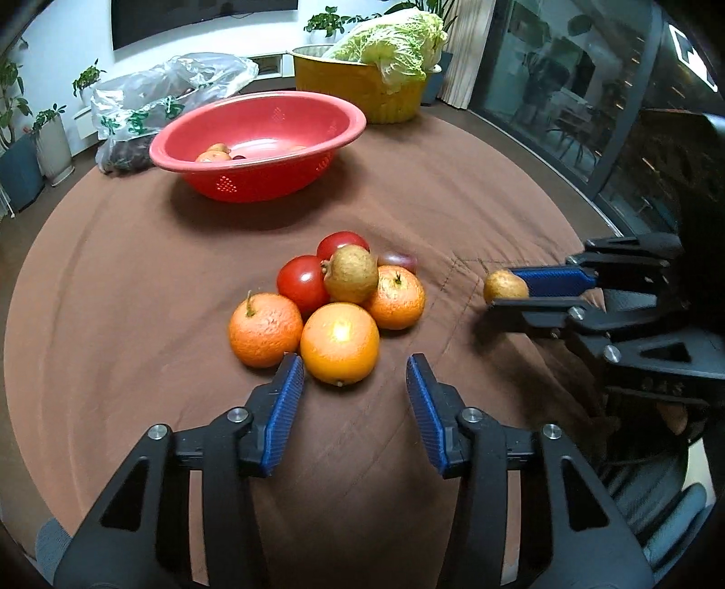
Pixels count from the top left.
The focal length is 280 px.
**the orange fruit at column 340, row 338 broader than 20 millimetres**
Yes

**Could you tell me how far apart the orange fruit at column 340, row 338 and the mandarin at column 396, row 305 really are?**
About 39 millimetres

**Which is farther from the spot the photo was taken from, the orange fruit at column 340, row 338 or the yellow tub at column 356, row 82?**
The yellow tub

**When you look at this photo, can you tell me which of the two, the mandarin at column 396, row 305 or the red bowl at column 288, row 133, is positioned farther away from the camera that took it?**
The red bowl

